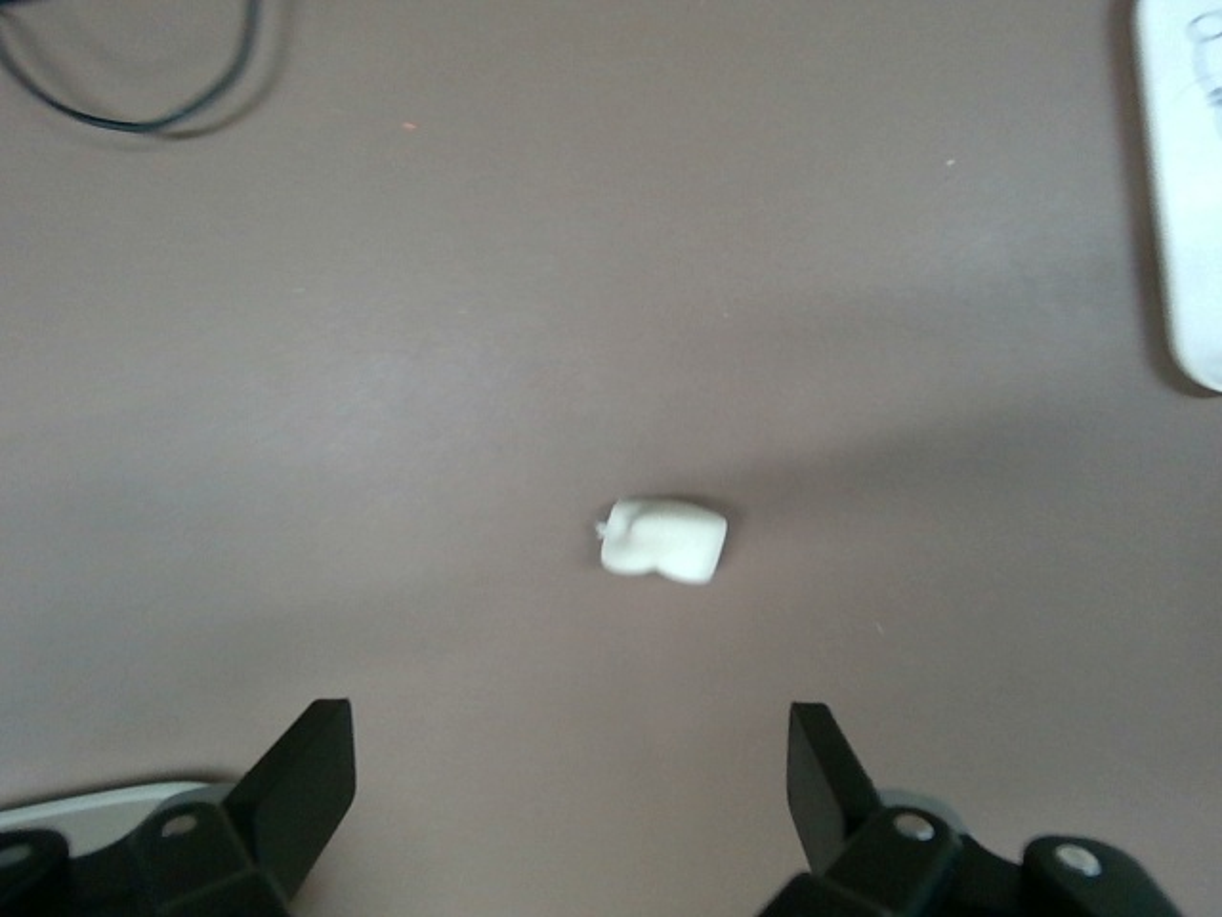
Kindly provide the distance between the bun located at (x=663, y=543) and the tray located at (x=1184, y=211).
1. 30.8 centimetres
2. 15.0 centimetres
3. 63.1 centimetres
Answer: 1
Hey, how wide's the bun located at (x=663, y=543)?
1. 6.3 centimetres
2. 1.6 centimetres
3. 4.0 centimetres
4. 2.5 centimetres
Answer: 3
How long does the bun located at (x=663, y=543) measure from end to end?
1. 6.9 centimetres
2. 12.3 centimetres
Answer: 1
